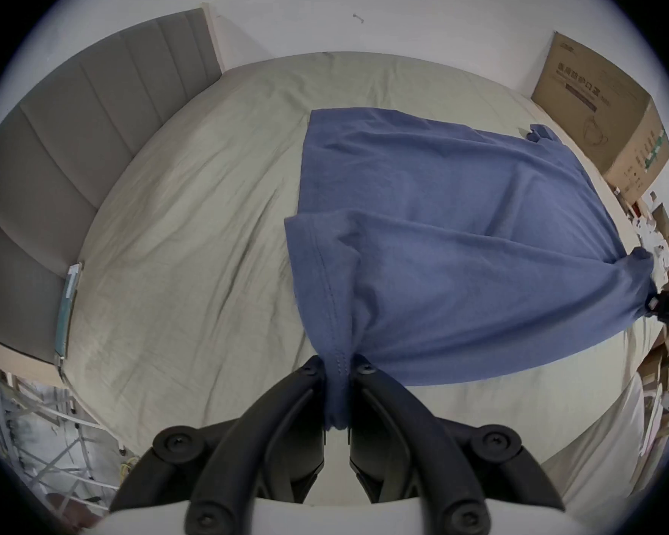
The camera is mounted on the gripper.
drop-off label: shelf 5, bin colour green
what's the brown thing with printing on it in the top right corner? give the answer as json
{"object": "cardboard box"}

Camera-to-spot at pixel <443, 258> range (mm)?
163 mm

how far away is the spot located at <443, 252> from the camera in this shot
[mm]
165 mm

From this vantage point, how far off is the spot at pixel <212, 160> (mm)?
254 mm

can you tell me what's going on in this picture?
a black two-fingered gripper is holding a corner of a partly folded blue cloth on a bed with a pale beige cover and a grey padded headboard.

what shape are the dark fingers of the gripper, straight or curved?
the gripper's dark fingers are curved.

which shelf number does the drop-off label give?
shelf 5

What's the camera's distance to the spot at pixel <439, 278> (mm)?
155 mm

